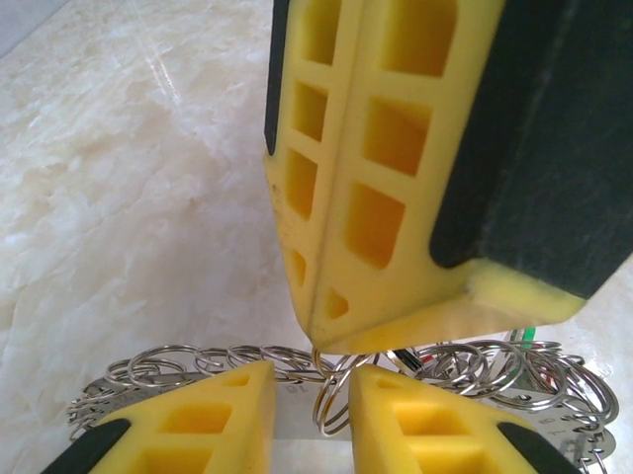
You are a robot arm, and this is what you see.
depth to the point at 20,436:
0.211 meters
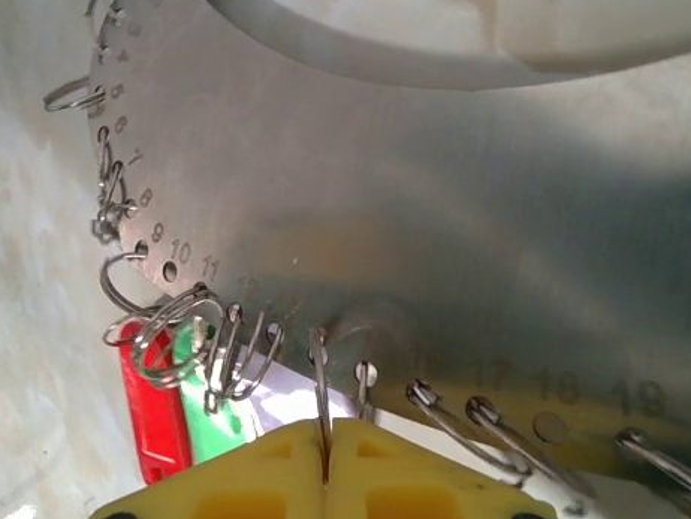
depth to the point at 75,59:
0.156 meters
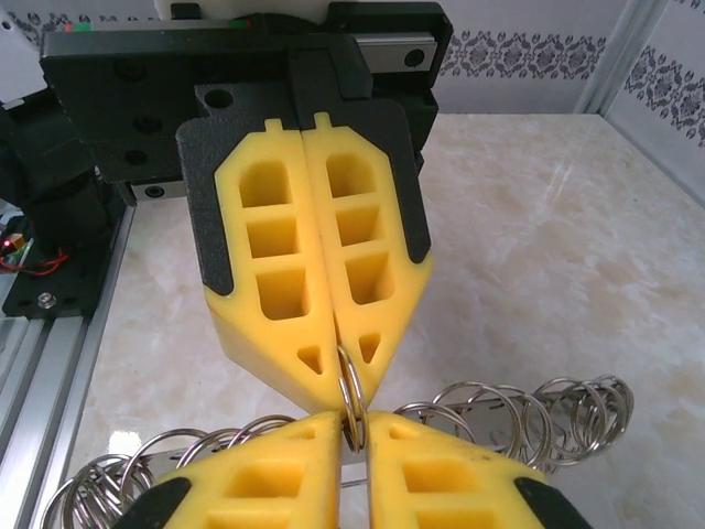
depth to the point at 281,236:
0.096 meters
